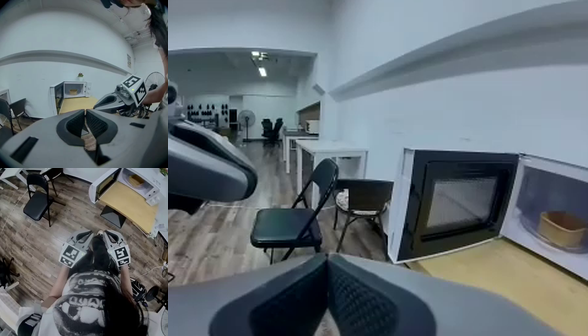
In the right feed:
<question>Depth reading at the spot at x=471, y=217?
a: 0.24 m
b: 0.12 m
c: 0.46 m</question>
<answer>c</answer>
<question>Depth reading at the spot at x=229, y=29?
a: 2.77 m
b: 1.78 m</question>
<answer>b</answer>
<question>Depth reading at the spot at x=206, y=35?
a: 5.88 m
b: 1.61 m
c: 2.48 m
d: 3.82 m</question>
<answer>b</answer>
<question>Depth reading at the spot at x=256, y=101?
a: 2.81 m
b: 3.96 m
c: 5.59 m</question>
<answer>b</answer>
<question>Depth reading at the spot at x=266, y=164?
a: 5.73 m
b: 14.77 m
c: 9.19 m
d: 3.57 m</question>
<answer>d</answer>
